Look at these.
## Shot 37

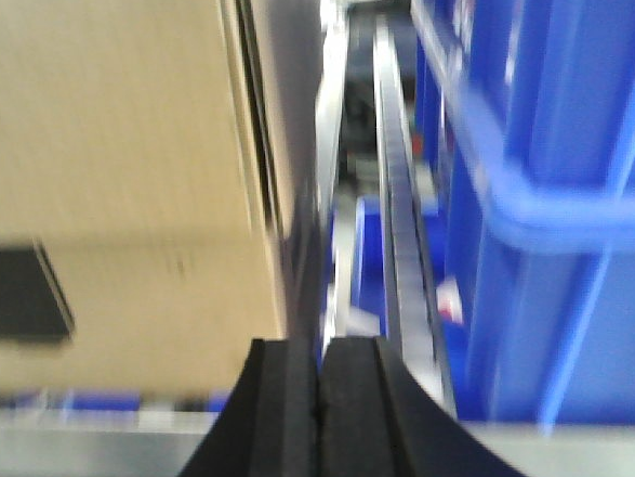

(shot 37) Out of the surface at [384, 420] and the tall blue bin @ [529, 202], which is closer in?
The surface at [384, 420].
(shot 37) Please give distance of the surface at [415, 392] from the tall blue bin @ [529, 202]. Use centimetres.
15.4 cm.
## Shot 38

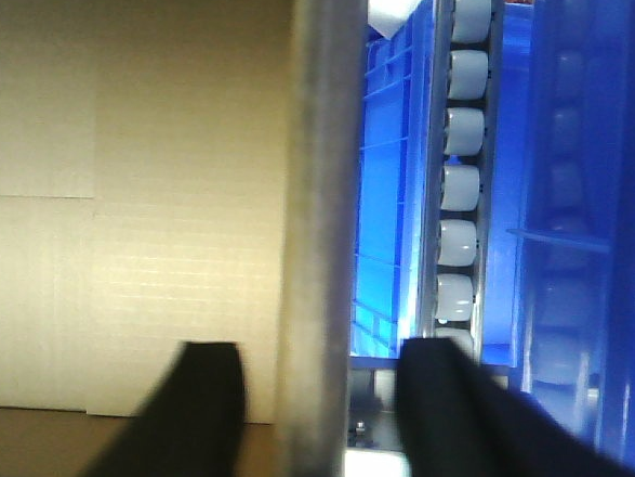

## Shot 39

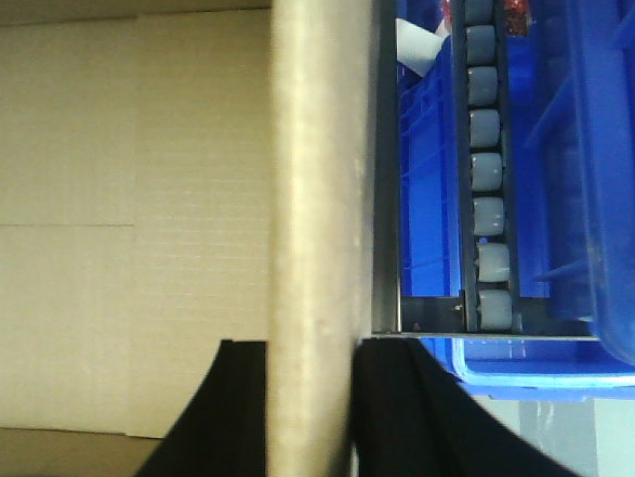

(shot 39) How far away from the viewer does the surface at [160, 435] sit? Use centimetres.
32.0 cm.
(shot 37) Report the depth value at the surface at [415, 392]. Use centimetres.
8.8 cm.
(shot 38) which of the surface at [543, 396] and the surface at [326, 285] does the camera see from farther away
The surface at [543, 396].
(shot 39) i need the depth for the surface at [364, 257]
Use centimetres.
12.0 cm.
